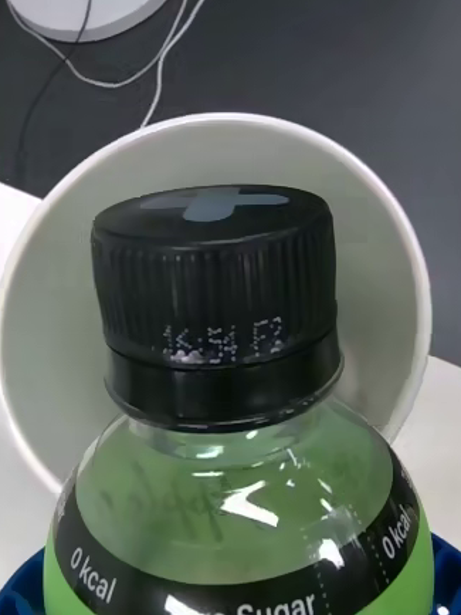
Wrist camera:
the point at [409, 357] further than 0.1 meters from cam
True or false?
True.
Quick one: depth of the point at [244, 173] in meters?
0.32 meters.
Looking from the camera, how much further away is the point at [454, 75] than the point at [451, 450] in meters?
0.91 meters.
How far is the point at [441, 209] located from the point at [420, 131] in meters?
0.21 meters.
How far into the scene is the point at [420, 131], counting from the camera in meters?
1.31 meters.
